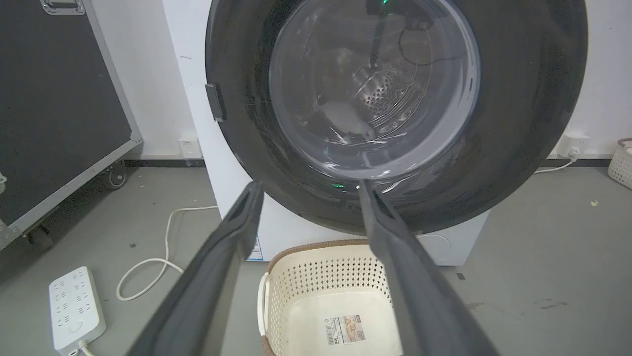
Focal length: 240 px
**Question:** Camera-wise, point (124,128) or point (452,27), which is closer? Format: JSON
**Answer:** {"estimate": "point (452,27)"}

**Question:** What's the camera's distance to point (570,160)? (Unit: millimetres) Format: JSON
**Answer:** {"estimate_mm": 1002}

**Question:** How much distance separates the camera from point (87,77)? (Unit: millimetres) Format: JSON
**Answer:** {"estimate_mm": 834}

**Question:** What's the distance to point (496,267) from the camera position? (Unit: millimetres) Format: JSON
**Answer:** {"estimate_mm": 646}

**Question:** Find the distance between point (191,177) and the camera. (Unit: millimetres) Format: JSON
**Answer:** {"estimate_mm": 1110}

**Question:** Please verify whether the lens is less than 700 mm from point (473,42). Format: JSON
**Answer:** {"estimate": true}

